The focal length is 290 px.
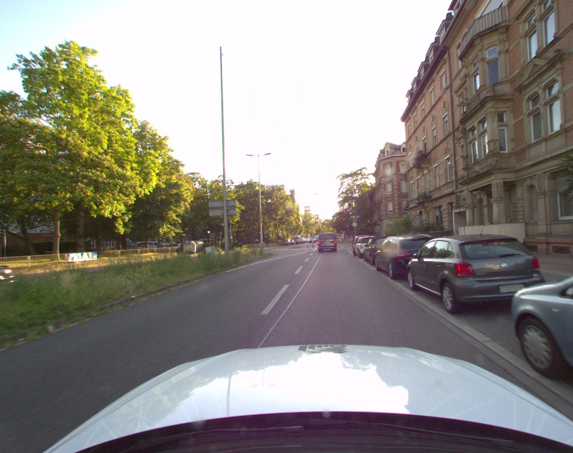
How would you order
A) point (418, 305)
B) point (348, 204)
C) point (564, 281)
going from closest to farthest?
point (564, 281) → point (418, 305) → point (348, 204)

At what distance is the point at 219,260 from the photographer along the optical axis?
583 inches

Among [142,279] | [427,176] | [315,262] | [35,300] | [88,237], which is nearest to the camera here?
[35,300]

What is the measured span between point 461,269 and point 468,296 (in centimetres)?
47

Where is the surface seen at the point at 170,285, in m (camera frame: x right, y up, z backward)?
(-3.64, -1.88, -9.88)

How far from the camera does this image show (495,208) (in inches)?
558

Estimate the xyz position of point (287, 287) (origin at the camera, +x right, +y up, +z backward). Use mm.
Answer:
(92, -1888, -9237)

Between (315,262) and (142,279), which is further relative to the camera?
(315,262)

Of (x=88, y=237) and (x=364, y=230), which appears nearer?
(x=88, y=237)

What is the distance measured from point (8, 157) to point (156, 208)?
1537 centimetres

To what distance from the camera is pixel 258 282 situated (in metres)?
10.6

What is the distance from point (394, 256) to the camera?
30.8ft

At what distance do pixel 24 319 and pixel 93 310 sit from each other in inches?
46.6

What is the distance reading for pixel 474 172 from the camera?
16326 millimetres

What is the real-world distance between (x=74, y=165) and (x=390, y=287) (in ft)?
81.8

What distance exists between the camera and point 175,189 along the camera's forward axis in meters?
37.4

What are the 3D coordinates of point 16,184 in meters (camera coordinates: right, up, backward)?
(-18.31, 2.80, -22.49)

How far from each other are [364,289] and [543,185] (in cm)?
1072

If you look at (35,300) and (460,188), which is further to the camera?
(460,188)

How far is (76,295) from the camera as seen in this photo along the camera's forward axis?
267 inches

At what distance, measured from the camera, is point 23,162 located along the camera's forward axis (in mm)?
21461

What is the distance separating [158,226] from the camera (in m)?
35.9

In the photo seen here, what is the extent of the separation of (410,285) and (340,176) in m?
69.8
